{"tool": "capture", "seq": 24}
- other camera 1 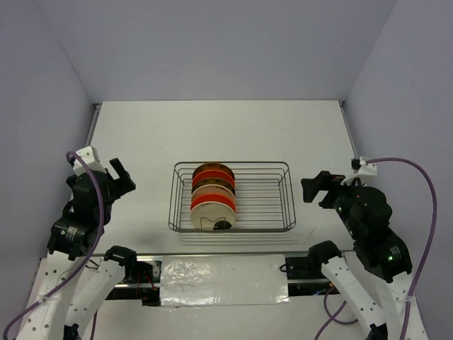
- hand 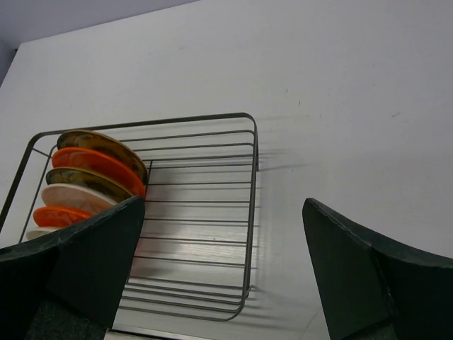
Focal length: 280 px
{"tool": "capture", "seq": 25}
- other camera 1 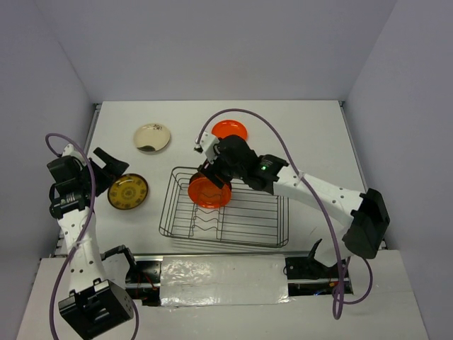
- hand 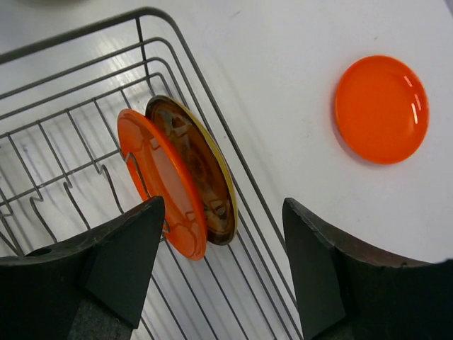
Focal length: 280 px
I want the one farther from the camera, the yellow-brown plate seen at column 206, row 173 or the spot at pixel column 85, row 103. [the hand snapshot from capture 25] the spot at pixel column 85, row 103
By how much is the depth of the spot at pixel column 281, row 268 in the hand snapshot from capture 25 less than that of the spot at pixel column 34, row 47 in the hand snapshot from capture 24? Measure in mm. 444 mm
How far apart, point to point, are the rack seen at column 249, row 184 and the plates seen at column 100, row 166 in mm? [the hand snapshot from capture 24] roughly 223 mm
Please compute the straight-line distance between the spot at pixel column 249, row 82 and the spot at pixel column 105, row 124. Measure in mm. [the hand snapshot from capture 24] roughly 322 mm
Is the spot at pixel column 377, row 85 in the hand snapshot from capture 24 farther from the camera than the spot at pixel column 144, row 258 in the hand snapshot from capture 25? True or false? true
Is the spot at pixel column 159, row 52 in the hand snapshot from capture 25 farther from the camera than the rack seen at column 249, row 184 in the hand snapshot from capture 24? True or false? false
